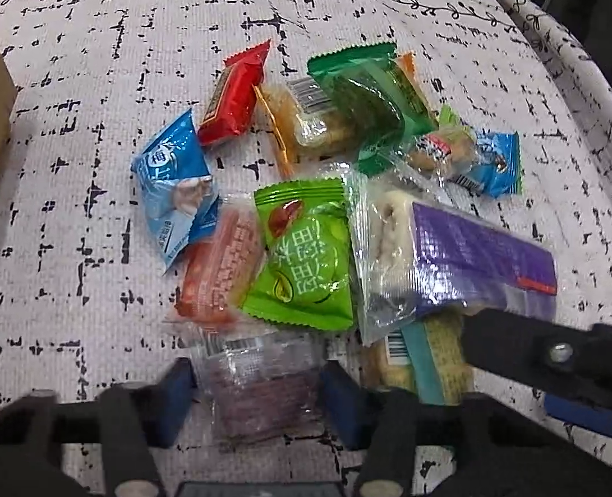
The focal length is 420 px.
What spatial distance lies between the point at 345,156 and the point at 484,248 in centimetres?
7.6

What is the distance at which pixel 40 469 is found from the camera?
5.3 cm

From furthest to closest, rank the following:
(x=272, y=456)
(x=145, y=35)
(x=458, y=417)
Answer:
1. (x=145, y=35)
2. (x=272, y=456)
3. (x=458, y=417)

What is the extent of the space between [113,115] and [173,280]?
9.2 cm

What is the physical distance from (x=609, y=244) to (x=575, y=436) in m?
0.131

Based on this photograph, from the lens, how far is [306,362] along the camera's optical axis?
0.472 feet

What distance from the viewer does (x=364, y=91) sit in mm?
162

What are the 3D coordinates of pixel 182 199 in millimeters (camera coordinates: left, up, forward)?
(46, 19, 149)

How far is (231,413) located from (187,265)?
0.206 feet

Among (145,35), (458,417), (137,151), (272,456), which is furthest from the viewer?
(145,35)

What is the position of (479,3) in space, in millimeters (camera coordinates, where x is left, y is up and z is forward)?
(-164, 223, 310)

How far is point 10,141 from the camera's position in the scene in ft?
0.546

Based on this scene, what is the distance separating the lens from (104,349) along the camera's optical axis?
140 mm

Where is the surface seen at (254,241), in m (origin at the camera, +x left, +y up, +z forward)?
(0.019, 0.003, 0.154)

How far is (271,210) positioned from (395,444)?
10.3 cm

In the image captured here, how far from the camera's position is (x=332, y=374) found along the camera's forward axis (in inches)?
4.77

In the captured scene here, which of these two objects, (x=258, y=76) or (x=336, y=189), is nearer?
(x=336, y=189)

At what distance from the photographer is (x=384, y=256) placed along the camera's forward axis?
0.474 ft

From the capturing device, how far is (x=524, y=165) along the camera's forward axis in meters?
0.225

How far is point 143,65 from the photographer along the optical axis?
201 mm

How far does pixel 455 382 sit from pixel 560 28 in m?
0.324

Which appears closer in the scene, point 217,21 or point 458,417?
point 458,417

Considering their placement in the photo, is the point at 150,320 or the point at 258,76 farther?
the point at 258,76
